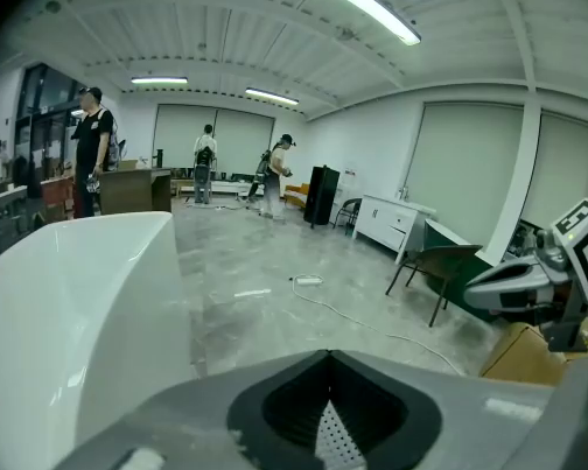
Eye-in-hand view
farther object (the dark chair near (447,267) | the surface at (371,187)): The surface at (371,187).
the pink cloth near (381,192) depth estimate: No pink cloth in view.
